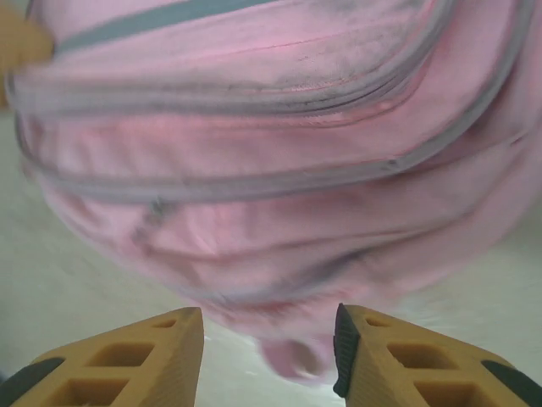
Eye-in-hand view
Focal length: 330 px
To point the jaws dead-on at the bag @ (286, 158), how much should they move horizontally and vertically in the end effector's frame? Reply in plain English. Move 0.6 centimeters right and 2.3 centimeters up.
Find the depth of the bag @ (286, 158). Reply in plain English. I'd estimate 14.7 centimeters.
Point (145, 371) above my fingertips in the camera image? No.
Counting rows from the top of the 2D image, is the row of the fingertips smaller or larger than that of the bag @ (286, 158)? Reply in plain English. The row number is larger for the fingertips.
